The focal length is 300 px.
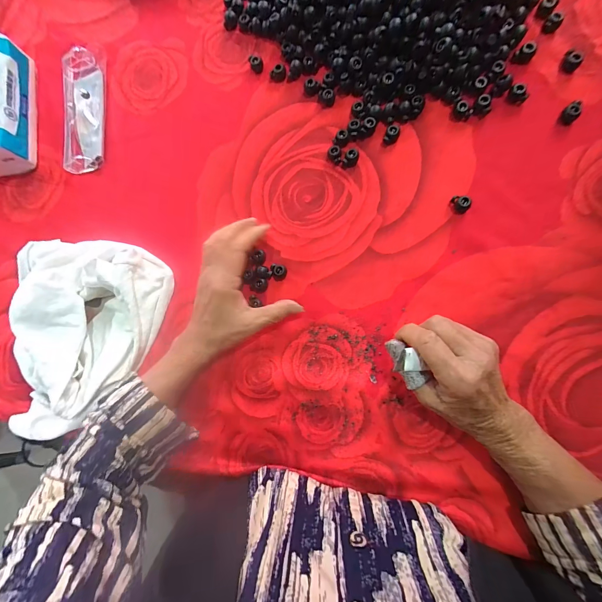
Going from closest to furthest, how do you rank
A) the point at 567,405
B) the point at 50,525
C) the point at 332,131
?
the point at 50,525, the point at 567,405, the point at 332,131

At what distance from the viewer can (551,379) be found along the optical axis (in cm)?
28.0

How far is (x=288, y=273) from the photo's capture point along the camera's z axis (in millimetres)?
337

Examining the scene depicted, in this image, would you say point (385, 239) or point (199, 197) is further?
point (199, 197)

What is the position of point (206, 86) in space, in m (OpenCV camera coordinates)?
(-0.117, -0.265, 0.371)

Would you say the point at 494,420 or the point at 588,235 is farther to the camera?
the point at 588,235

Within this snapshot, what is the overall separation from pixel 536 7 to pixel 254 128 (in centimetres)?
31.6

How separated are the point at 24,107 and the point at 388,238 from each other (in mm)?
499

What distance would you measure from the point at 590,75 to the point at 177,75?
17.99 inches

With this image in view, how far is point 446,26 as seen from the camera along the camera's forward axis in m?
0.292

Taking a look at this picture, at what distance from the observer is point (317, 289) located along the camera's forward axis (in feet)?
1.090

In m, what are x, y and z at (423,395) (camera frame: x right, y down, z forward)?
(0.107, 0.082, 0.261)

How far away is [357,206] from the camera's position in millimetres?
332

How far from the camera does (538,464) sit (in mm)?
239

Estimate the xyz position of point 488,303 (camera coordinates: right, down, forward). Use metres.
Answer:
(0.184, 0.003, 0.294)

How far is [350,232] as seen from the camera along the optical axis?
13.02 inches

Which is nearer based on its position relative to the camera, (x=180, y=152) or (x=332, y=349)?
(x=332, y=349)

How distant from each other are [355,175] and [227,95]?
0.623ft

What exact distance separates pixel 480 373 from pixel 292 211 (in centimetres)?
24.4

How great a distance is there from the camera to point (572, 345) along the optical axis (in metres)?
0.281

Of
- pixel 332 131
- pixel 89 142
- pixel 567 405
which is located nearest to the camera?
pixel 567 405

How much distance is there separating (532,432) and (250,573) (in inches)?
9.69

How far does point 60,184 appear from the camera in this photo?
0.394 meters
